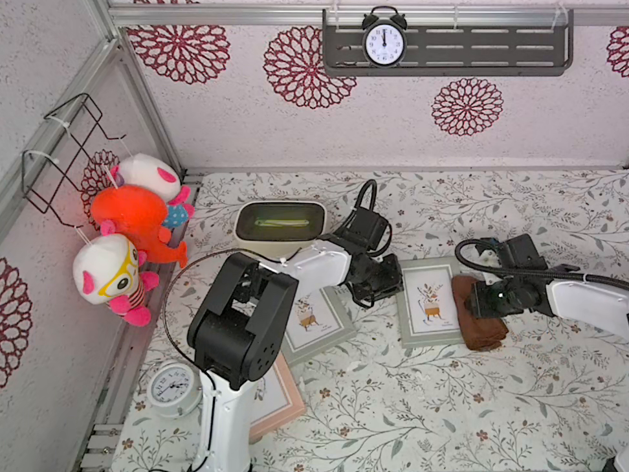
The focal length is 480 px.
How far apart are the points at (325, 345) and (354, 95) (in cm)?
56.2
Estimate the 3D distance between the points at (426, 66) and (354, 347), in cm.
57.3
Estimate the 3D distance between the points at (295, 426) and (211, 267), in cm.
40.0
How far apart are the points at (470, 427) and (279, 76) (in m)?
0.818
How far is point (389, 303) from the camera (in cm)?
99.9
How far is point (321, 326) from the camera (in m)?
0.952
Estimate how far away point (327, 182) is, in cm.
122.1
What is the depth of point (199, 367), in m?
0.565
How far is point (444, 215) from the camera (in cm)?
115.2
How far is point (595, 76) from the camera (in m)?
1.081
